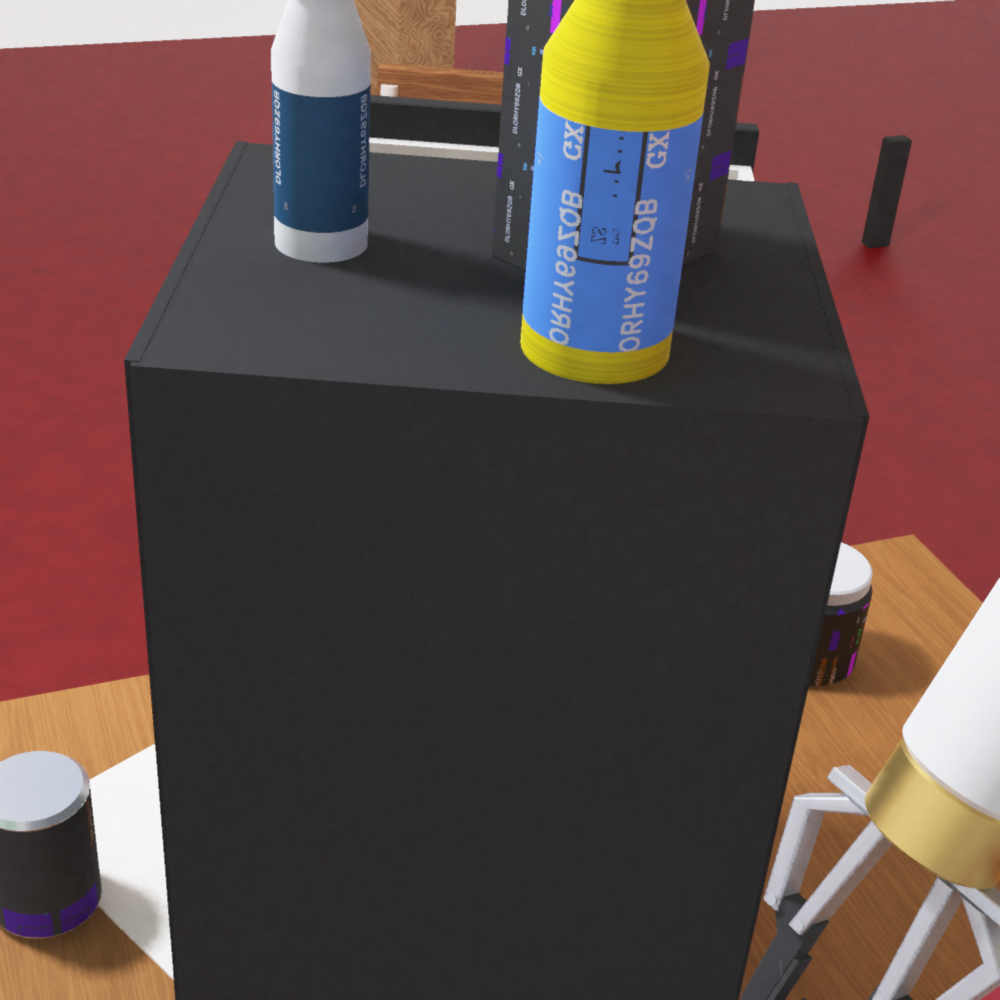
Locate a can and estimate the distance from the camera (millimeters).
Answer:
(46, 845), 1010 millimeters

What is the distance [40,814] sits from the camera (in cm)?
100.5

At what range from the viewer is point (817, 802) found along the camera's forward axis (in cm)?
62.4

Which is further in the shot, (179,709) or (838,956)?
(838,956)

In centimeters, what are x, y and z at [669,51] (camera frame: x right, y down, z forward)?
(6.4, -16.8, 58.4)

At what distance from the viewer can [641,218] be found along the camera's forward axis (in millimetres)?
613

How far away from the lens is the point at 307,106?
2.270 ft

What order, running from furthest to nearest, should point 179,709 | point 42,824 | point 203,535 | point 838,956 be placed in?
point 838,956 > point 42,824 > point 179,709 > point 203,535

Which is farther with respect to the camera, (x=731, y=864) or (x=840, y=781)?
(x=731, y=864)

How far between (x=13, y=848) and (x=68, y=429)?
87.76 inches

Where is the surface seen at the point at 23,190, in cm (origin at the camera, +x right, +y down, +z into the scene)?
(-125.6, -81.6, 410.7)

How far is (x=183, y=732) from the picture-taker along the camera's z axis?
751 millimetres

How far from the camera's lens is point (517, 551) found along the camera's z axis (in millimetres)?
684

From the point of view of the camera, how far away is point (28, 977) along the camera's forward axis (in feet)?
3.396

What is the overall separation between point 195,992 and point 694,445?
436 millimetres

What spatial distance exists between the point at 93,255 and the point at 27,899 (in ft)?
9.790

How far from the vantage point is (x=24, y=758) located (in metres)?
1.047

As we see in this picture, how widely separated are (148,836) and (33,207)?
3.190 m
